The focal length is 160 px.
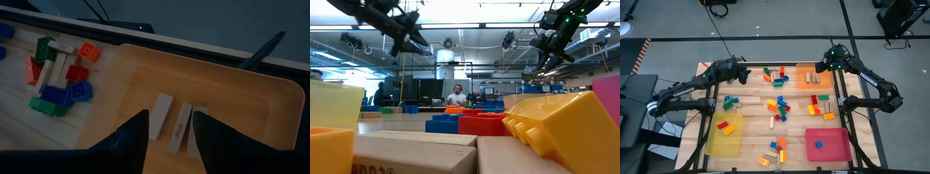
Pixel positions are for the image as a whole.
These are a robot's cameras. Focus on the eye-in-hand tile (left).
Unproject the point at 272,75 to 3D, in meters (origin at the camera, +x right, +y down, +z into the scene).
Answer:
(0.179, -0.018, 0.243)

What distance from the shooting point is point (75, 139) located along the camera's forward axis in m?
0.310

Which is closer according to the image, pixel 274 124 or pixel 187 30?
pixel 274 124

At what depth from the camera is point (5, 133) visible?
35.9cm

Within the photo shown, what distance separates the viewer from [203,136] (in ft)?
0.283

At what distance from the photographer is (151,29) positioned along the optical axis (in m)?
0.786

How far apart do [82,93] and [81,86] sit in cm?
1.4

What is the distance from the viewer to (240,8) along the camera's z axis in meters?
1.182

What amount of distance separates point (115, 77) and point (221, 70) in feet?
0.552

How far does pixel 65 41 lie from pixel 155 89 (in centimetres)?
25.5

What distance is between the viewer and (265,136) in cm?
22.9

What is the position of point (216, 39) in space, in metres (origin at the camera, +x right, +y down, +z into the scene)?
(0.438, -0.338, 1.157)

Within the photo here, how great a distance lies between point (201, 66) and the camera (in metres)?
0.235

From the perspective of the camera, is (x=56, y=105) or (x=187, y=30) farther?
(x=187, y=30)

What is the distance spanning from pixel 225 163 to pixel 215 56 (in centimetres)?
23.1

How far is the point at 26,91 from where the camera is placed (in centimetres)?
37.6

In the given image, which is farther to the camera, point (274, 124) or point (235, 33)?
point (235, 33)

